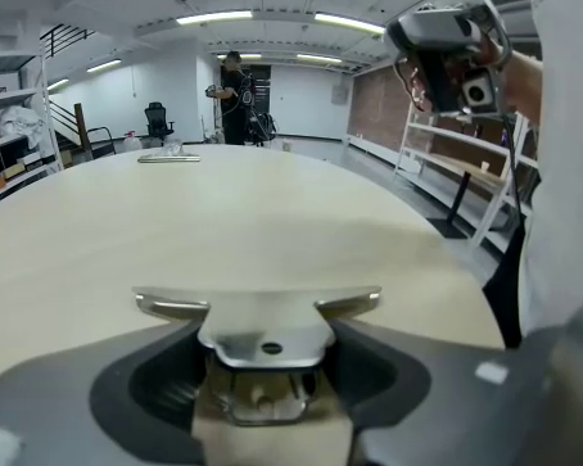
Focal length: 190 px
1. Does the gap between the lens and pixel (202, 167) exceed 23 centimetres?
yes
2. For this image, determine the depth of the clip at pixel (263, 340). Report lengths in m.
roughly 0.090 metres
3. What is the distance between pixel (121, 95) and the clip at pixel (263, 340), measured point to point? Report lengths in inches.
roughly 240.1 inches
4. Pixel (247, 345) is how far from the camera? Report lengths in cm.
roughly 8.5 centimetres
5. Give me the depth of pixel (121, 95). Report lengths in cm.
roughly 299.8 centimetres
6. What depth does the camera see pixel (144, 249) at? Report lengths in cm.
roughly 15.4 centimetres
